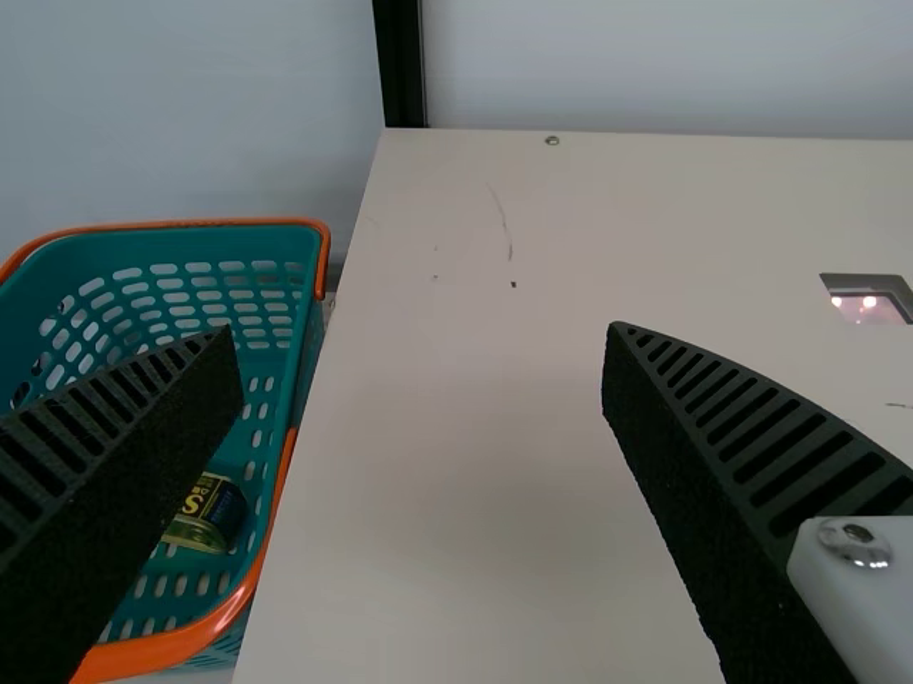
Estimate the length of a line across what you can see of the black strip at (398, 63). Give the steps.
Actual size ≈ 4.0 cm
Opposite edges: (380, 65), (422, 62)
Size in pixels = √((422 − 380)² + (65 − 62)²) = 42 px
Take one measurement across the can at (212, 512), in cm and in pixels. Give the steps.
Actual size ≈ 6.8 cm
Opposite edges: (193, 548), (230, 482)
Size in pixels = √((230 − 193)² + (548 − 482)²) = 76 px
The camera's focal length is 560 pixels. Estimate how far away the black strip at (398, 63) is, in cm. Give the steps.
Distance = focal length × actual size / size in pixels = 560 × 4.0 / 42 = 53.3 cm
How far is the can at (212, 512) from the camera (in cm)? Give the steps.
Distance = focal length × actual size / size in pixels = 560 × 6.8 / 76 = 50.1 cm
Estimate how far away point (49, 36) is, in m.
0.55
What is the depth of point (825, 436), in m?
0.08
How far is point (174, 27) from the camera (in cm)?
54.0
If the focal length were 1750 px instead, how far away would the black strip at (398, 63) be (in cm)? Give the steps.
Distance = focal length × actual size / size in pixels = 1750 × 4.0 / 42 = 166.7 cm
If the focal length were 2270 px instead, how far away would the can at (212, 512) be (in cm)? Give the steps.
Distance = focal length × actual size / size in pixels = 2270 × 6.8 / 76 = 203.1 cm
